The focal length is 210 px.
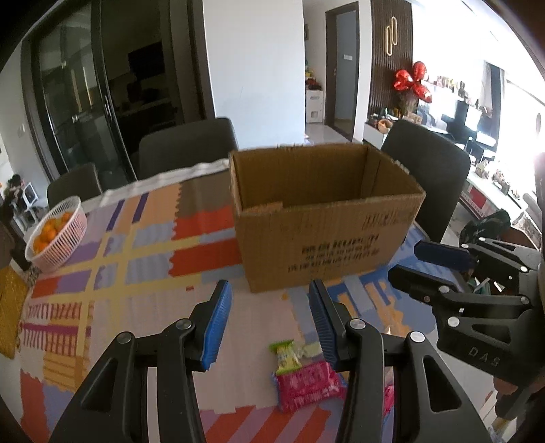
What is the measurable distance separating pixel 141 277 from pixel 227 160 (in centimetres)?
42.3

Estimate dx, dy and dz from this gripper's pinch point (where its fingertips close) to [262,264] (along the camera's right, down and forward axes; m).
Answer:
(-0.009, 0.002, 0.105)

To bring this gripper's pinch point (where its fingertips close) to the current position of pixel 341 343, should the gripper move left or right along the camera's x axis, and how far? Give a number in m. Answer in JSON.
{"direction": "right", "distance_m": 0.028}

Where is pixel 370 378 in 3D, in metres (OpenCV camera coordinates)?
(0.031, 0.045, 0.047)

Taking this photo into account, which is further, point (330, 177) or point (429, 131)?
point (429, 131)

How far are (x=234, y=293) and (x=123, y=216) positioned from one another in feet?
1.248

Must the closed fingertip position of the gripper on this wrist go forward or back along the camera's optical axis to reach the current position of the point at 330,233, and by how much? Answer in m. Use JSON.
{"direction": "forward", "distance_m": 0.085}

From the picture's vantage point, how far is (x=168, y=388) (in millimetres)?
44

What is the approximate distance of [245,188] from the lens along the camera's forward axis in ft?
1.053

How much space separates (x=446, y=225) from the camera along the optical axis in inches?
20.69

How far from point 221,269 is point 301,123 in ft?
4.227

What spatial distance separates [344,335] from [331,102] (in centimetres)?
367.9

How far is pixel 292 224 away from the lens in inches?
7.72

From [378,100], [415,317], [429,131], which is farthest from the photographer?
[378,100]

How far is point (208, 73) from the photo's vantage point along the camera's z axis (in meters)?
0.918

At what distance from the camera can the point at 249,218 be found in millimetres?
185

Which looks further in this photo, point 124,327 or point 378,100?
point 378,100

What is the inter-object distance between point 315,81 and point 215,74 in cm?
273.2

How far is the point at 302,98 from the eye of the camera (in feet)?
3.793

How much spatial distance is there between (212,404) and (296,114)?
1.462 metres

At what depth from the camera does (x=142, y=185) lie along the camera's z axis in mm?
545

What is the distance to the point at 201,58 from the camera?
0.837 metres

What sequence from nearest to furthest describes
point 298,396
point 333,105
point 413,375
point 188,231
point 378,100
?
point 413,375 < point 298,396 < point 188,231 < point 378,100 < point 333,105

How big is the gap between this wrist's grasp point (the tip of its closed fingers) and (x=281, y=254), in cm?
9.9

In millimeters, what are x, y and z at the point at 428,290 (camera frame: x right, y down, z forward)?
(95, 35, 95)

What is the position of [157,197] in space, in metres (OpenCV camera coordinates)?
(-0.294, -0.089, 0.485)

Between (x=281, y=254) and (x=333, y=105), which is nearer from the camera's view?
(x=281, y=254)
